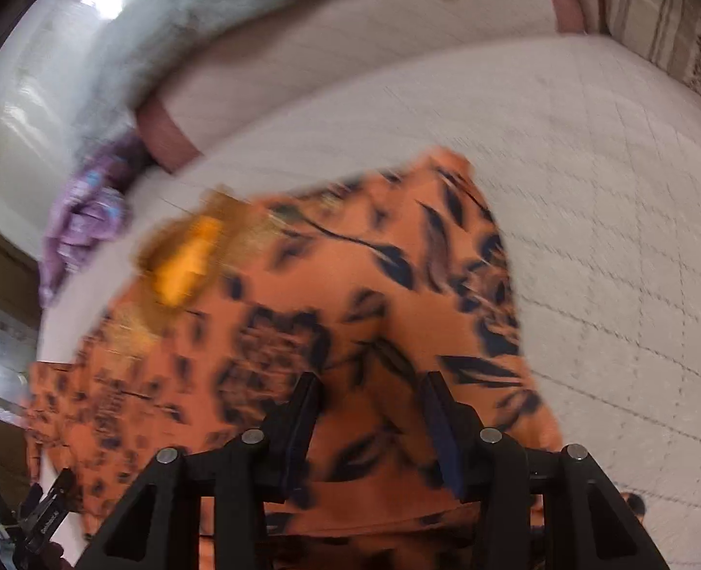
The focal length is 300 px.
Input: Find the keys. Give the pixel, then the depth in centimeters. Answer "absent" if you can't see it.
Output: absent
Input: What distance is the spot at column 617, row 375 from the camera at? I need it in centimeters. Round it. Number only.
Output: 9
